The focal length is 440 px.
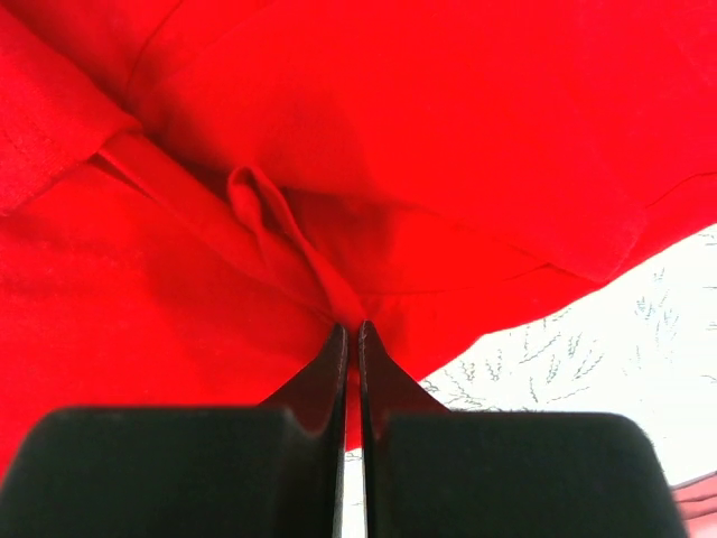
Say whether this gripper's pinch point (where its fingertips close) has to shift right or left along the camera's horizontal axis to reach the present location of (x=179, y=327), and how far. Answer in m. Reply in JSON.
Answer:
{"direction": "left", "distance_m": 0.067}

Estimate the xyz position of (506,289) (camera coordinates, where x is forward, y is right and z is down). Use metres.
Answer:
(0.196, 0.066, 0.007)

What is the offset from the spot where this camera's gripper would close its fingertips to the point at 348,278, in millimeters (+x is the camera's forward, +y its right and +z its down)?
(36, -3, -17)

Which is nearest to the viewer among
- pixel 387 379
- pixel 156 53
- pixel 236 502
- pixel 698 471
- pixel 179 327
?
pixel 236 502

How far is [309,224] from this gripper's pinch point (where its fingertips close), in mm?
51

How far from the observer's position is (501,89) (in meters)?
0.165

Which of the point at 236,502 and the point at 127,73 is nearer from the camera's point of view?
the point at 236,502

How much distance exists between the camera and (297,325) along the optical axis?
0.172m

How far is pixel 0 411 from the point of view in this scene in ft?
0.564

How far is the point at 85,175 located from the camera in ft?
0.477

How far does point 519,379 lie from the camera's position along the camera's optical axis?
0.222 meters

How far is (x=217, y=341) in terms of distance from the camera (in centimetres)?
17.1

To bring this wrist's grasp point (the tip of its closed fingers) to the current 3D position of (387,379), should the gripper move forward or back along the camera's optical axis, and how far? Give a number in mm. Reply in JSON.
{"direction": "back", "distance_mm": 56}

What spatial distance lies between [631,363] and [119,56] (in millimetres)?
266

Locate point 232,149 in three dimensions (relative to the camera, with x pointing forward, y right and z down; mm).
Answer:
(149, -43, -42)

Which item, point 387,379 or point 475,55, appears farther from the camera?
point 475,55

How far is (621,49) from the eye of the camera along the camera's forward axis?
172 mm

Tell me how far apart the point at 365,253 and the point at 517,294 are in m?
0.071

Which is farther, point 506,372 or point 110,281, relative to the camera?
point 506,372

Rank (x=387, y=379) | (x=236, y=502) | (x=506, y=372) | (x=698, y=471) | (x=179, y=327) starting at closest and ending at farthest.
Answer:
(x=236, y=502) → (x=387, y=379) → (x=179, y=327) → (x=506, y=372) → (x=698, y=471)

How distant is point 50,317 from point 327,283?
0.333 feet

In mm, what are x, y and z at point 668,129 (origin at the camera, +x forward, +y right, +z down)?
(184, 131, -61)

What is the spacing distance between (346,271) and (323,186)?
41 mm

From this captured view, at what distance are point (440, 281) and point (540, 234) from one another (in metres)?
0.045

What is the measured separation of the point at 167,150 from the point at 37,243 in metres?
0.055

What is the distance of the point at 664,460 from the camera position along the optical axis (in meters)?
0.254

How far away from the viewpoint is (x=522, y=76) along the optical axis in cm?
16.6
